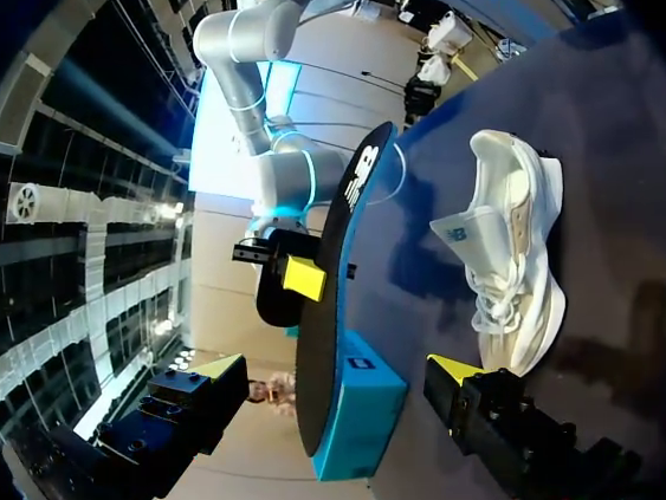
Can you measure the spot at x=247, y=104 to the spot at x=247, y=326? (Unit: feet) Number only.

8.0

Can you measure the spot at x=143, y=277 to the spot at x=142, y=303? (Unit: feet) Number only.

2.2

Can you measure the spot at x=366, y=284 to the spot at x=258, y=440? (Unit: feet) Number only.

6.8

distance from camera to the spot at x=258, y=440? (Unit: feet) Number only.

5.7

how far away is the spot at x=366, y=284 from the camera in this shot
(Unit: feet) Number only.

2.5

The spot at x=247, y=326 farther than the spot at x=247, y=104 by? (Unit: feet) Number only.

6.5

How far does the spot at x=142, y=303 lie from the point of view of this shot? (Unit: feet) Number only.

15.6

